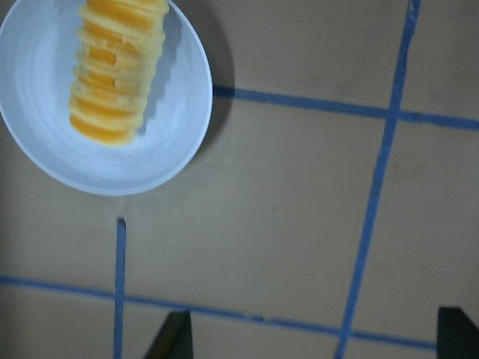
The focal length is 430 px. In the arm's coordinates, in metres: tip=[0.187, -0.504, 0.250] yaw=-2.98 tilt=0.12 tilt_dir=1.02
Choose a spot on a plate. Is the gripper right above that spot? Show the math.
Plate: at (36, 45)
Going straight down, the gripper lands at: (314, 173)
Gap right in the image ≈ -0.250 m
Gap up in the image ≈ 0.126 m
Image right, in the arm's axes = (cos(yaw), sin(yaw)) = (cos(-2.98), sin(-2.98)) = (-0.987, -0.161)
Image up, in the arm's axes = (-sin(yaw), cos(yaw)) = (0.161, -0.987)
Move = gap right × image right + gap up × image up = -0.250 × (-0.987, -0.161) + 0.126 × (0.161, -0.987) = (0.267, -0.084) m
Target = tip + move = (0.187, -0.504) + (0.267, -0.084) = (0.454, -0.588) m
Distance to move = √(0.267² + (-0.084)²) = 0.280 m
Lined up (within 0.02 m)? 0.280 ≥ 0.02, so no
